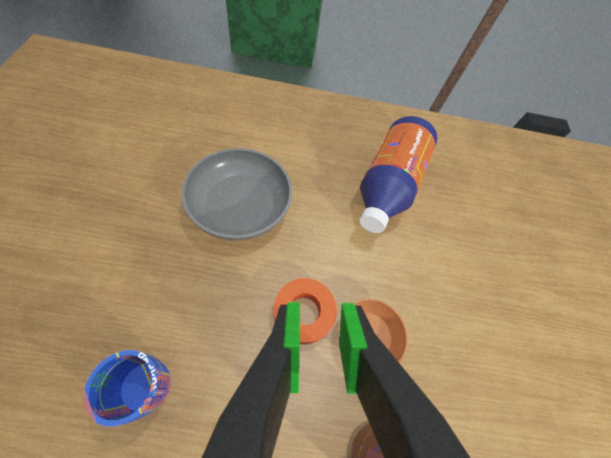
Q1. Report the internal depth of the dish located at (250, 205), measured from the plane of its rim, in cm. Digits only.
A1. 3

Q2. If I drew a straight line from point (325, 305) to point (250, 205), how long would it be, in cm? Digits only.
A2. 16

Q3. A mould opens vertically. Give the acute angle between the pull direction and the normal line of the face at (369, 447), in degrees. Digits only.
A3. 90

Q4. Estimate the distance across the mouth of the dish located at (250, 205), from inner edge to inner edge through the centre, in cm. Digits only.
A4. 12

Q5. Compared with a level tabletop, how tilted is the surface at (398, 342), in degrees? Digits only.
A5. 61

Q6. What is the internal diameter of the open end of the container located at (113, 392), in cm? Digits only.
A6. 4

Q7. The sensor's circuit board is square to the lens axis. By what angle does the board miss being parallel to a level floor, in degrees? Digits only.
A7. 28

